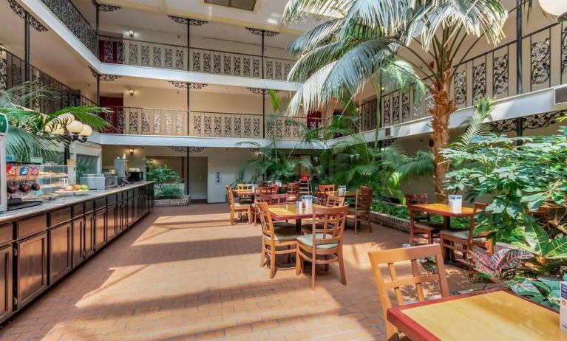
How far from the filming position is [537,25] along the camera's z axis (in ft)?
22.9

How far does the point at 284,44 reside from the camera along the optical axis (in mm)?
13391

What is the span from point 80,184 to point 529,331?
6557mm

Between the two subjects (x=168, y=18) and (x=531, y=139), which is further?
(x=168, y=18)

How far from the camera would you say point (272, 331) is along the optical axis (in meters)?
2.59

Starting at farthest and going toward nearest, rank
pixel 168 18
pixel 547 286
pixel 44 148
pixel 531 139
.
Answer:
pixel 168 18, pixel 44 148, pixel 531 139, pixel 547 286

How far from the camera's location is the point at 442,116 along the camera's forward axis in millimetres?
4918

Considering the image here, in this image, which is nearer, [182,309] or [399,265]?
[182,309]

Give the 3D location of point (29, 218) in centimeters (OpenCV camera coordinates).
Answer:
(-268, 50, 289)

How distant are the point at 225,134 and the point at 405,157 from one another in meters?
8.13

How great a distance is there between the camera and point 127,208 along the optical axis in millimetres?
6527

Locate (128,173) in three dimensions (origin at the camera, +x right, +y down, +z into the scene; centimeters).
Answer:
(-479, 10, 848)

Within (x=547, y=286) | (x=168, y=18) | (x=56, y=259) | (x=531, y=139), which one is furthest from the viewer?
(x=168, y=18)

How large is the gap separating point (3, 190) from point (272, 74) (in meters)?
11.2

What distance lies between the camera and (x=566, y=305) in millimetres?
1107

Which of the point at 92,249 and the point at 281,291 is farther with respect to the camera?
the point at 92,249

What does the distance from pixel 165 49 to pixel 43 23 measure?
5.36 m

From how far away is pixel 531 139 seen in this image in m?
2.60

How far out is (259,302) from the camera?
3.14 m

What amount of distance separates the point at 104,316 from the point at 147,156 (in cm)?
1146

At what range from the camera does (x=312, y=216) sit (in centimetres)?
367

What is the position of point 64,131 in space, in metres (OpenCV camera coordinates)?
(-3.91, -0.69, 4.89)

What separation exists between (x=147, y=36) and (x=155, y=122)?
12.6ft
